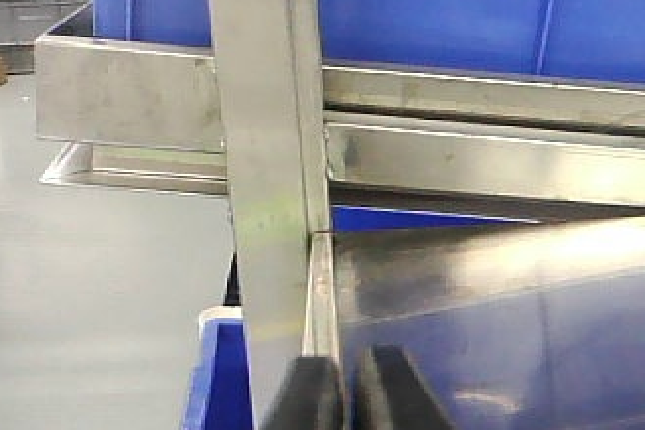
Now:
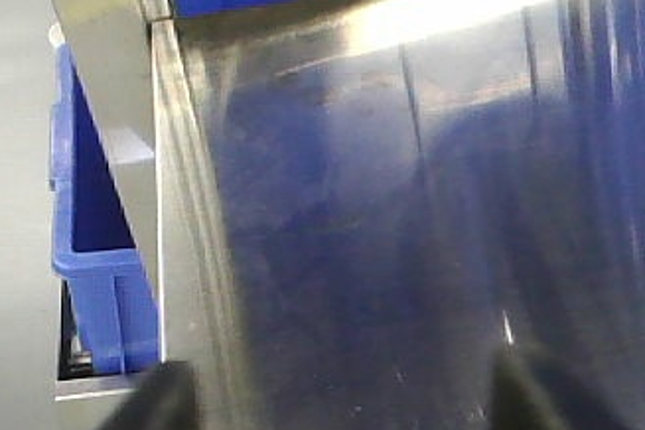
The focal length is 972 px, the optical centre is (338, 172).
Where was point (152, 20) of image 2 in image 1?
[313, 231]
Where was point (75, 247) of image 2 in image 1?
out of view
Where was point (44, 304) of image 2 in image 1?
out of view
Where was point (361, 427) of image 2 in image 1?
out of view
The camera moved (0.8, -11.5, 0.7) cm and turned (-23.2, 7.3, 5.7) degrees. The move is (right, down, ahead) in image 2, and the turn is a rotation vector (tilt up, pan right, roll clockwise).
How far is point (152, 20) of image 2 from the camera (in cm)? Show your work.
In image 1: (313, 231)
Lens distortion: small
Corrected for the turn = (313, 231) rotated by (23.2, -7.3, -5.7) degrees = (167, -169)
Parallax in y = -169 − 20 = -189 px
Pixels from centre = -169 − 172 = -341 px
Depth = (focal length × move down − pixels from centre × move ahead) ÷ parallax = (972 × (-11.5) − (-341) × 0.7) ÷ (-189) = (-11178 − (-238.7)) ÷ (-189) = -10939.3 ÷ (-189) = 57.9 cm
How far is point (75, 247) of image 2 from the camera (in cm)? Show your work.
In image 1: out of view, so can't triangulate
Depth by eye ≈ 80.1 cm
